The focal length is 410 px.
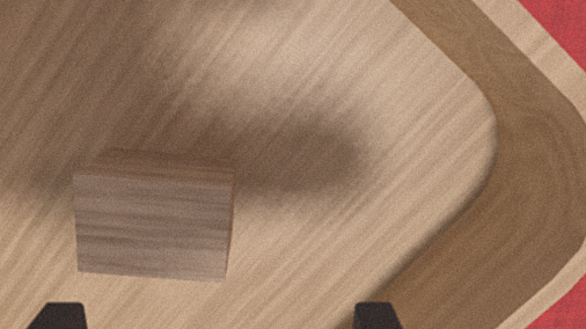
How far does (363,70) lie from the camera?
0.545ft

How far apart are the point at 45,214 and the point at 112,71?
72 millimetres

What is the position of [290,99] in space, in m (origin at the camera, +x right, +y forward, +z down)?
(-0.001, 0.168, -0.027)

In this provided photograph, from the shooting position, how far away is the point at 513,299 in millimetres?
141

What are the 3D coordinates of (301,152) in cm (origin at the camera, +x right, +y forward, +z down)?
(0.4, 17.5, -0.5)

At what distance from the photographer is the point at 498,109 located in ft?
0.56

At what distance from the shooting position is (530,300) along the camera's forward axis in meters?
0.14

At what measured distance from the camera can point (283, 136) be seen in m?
0.17

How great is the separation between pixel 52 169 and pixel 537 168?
0.19 metres

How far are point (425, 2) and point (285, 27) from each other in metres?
0.05

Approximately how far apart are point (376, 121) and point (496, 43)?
0.06 metres

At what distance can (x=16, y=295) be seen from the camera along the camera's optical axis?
0.19 metres

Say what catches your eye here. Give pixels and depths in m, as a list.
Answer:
- bin [323, 117]: 0.171 m
- block [155, 214]: 0.141 m

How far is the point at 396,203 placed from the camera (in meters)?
0.18

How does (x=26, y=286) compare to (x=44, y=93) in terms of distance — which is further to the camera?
(x=26, y=286)

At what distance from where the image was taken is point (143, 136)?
168mm
